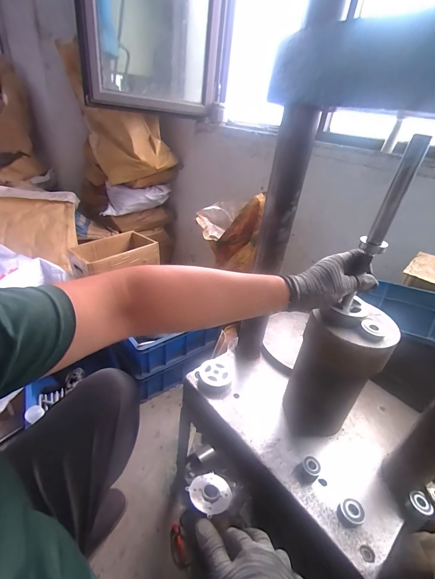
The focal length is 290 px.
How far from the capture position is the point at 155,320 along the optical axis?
14.65 inches

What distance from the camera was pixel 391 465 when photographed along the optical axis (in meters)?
0.515

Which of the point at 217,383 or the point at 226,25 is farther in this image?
the point at 226,25

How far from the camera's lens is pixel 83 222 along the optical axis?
5.729 feet

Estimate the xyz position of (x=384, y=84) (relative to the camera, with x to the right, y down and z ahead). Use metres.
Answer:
(0.226, -0.277, 0.385)

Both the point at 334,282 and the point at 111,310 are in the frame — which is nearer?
the point at 111,310

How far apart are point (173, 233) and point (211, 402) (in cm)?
150.9

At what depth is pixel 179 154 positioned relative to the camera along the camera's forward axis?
162.6 centimetres

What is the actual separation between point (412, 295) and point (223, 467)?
756 mm

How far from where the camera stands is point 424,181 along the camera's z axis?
0.834 m

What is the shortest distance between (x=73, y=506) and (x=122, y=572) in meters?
0.438

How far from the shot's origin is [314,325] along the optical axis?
20.65 inches

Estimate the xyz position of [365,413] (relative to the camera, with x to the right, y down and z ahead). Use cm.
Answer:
(33.8, 28.3, 65.2)

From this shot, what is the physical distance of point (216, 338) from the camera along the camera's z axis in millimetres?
1270

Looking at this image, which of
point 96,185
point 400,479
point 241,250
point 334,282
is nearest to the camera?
point 334,282

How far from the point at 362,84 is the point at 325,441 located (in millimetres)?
621

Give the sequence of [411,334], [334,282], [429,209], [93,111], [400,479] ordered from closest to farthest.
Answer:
1. [334,282]
2. [400,479]
3. [411,334]
4. [429,209]
5. [93,111]

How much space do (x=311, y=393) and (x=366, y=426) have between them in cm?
17.2

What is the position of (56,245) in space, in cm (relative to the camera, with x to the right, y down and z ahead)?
(-86.3, -23.4, 152.8)

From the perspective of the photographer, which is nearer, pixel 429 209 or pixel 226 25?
pixel 429 209

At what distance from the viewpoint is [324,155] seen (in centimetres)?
103.9

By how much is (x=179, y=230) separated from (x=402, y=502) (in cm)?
171.5

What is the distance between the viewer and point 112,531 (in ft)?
2.549
